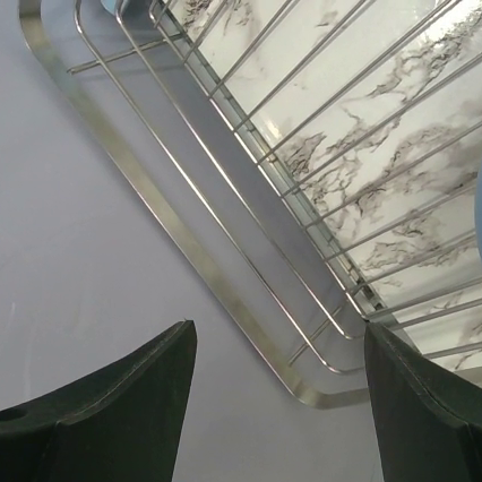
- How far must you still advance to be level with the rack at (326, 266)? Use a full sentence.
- In the gripper's forward direction, the gap from the tips to the rack at (326, 266) measures 14.8cm.
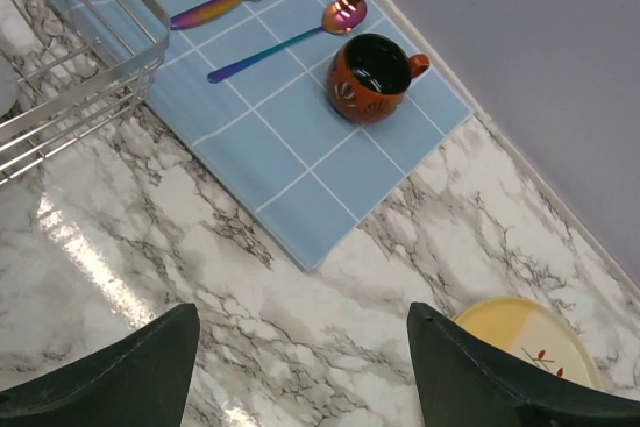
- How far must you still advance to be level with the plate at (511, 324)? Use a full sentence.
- In the gripper's forward direction, the gap from the tips to the plate at (511, 324) measures 16.3cm.
